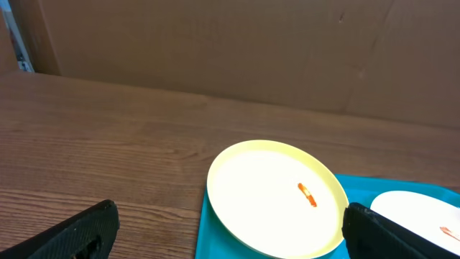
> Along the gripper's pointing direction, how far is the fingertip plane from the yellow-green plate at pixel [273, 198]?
Around 17.6 cm.
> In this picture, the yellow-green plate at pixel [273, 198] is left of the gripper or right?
Right.
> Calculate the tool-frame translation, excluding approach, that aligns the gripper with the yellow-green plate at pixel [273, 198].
Right by 5.8 cm and down by 15.2 cm.
